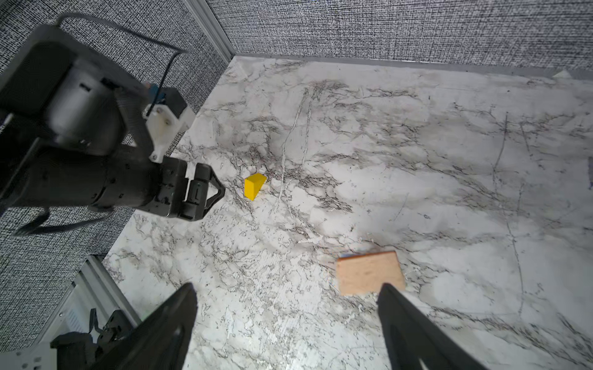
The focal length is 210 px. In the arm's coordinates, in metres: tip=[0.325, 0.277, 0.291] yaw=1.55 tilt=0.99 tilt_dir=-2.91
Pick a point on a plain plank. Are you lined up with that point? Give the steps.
Plain plank: pixel (369, 272)
Where the gripper would land if it went straight down: (348, 292)
Gap right in the image ≈ 0.037 m
Gap up in the image ≈ 0.017 m
Image right, in the arm's axes = (cos(yaw), sin(yaw)) = (cos(1.55), sin(1.55)) = (0.021, 1.000)
Image up, in the arm's axes = (-sin(yaw), cos(yaw)) = (-1.000, 0.021)
Move = gap right * image right + gap up * image up = 0.037 * (0.021, 1.000) + 0.017 * (-1.000, 0.021) = (-0.016, 0.037) m
Goal = tip + move = (0.325, 0.277) + (-0.016, 0.037) = (0.309, 0.314) m
Length of the move = sqrt((-0.016)^2 + 0.037^2) = 0.040 m
Lined up (within 0.02 m)? 0.040 >= 0.02, so no
